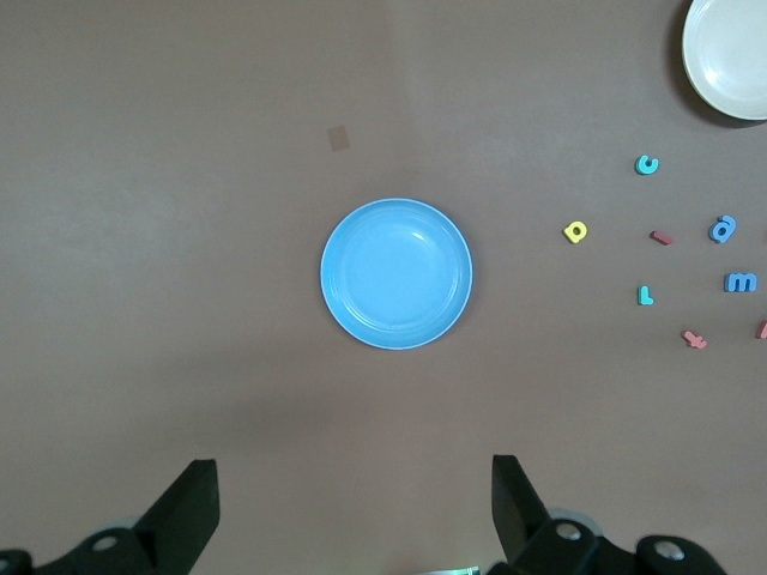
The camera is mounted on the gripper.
1. Judging by the image, how wide do you think the blue plate at pixel [396, 273] is?
7.9 inches
2. Depth of the blue plate at pixel [396, 273] from the viewer?
24.5 inches
3. Estimate how far from the lens the cream-white plate at pixel [731, 53] is.
22.9 inches
